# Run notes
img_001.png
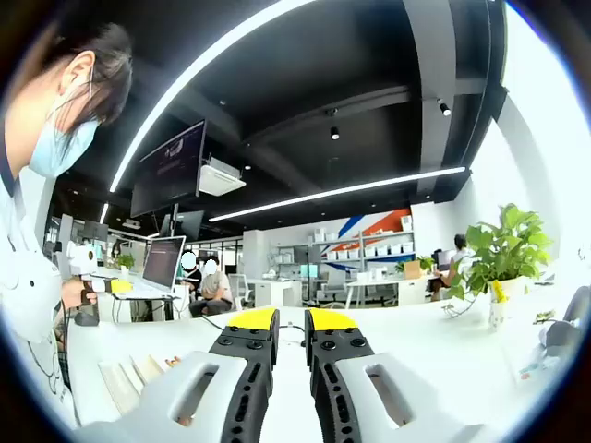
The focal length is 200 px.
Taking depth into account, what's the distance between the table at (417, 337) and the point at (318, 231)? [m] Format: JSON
{"result_m": 5.0}
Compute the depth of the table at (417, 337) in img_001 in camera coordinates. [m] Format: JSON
{"result_m": 0.4}
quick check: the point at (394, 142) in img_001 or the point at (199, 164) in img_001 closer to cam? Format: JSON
{"result": "point at (199, 164) in img_001"}
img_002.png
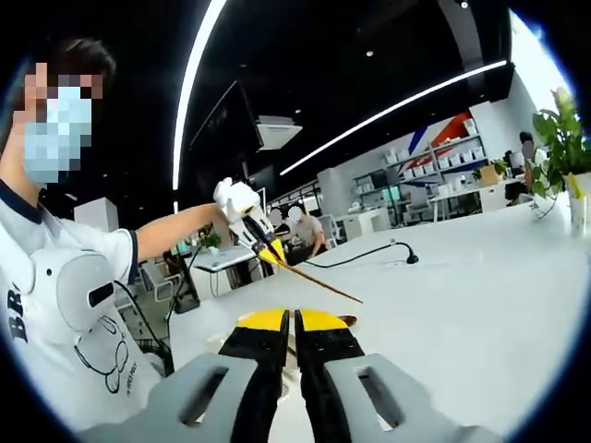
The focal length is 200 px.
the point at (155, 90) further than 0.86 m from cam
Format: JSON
{"result": true}
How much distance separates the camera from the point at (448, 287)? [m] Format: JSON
{"result_m": 0.3}
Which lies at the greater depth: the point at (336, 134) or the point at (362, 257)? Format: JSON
{"result": "point at (336, 134)"}
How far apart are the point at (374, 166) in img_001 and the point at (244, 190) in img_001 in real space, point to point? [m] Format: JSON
{"result_m": 2.8}
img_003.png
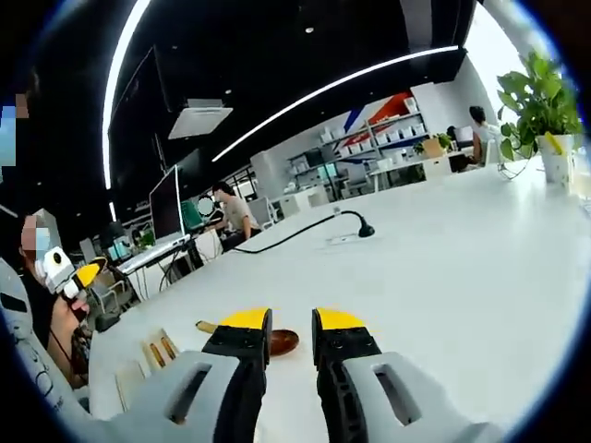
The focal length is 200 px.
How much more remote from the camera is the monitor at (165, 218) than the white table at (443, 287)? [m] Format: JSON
{"result_m": 0.5}
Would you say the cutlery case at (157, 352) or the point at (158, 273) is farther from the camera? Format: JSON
{"result": "point at (158, 273)"}
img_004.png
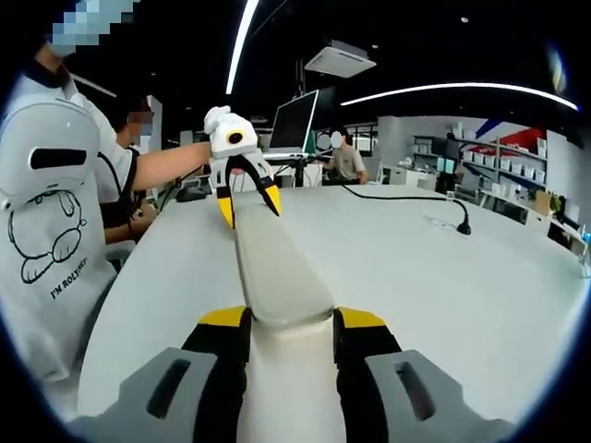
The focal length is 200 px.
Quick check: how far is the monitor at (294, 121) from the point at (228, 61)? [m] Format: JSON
{"result_m": 3.4}
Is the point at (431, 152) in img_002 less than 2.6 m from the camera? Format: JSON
{"result": false}
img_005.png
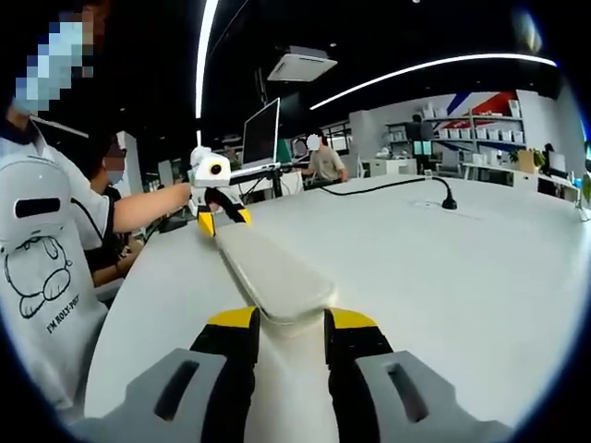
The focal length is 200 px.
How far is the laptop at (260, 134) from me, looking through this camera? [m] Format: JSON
{"result_m": 0.7}
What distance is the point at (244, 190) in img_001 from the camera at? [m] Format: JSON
{"result_m": 4.3}
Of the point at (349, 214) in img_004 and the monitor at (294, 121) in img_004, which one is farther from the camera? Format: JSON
{"result": "monitor at (294, 121) in img_004"}
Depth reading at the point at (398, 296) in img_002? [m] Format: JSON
{"result_m": 0.3}
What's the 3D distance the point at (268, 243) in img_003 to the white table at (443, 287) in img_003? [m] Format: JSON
{"result_m": 0.5}
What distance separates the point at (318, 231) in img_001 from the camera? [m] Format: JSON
{"result_m": 5.4}
